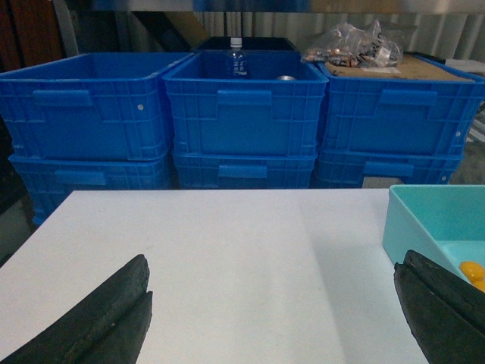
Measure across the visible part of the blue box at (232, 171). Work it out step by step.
Real size ≈ 28.8 cm
Opposite edges: (177, 170), (310, 173)
Apparent size = sqrt((310 - 177)^2 + (173 - 170)^2) = 133 px
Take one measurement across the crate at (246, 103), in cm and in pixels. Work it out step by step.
Real size ≈ 28.5 cm
Opposite edges: (171, 103), (320, 103)
Apparent size = 320 - 171 = 149 px
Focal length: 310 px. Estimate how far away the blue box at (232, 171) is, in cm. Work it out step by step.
Distance from the camera = focal length * real size / apparent size = 310 * 28.8 / 133 = 67.1 cm
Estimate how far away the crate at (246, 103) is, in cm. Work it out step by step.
Distance from the camera = focal length * real size / apparent size = 310 * 28.5 / 149 = 59.3 cm
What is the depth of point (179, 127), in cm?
61.4
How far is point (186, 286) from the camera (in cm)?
40.7
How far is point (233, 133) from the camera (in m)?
0.618
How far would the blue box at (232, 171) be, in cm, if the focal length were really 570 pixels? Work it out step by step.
Distance from the camera = focal length * real size / apparent size = 570 * 28.8 / 133 = 123.4 cm
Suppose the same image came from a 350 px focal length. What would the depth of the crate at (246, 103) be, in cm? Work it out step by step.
Distance from the camera = focal length * real size / apparent size = 350 * 28.5 / 149 = 66.9 cm
